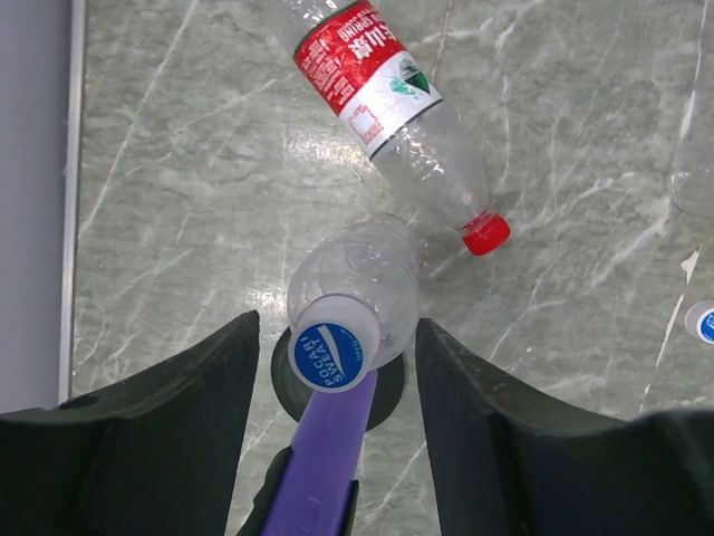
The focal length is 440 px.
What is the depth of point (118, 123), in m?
0.361
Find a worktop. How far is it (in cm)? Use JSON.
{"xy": [169, 169], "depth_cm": 36.3}
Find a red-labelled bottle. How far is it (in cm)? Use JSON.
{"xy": [385, 107], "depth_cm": 27.4}
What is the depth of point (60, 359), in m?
0.418
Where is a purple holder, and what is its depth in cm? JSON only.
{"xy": [324, 459], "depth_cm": 18.0}
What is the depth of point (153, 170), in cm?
36.5
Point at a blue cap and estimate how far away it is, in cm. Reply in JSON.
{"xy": [703, 324], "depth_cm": 32.4}
